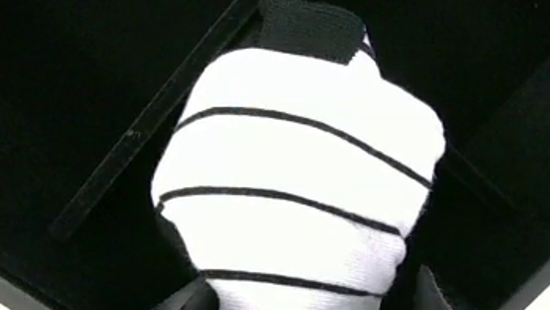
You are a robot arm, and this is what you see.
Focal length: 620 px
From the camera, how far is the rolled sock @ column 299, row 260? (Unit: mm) 112 mm
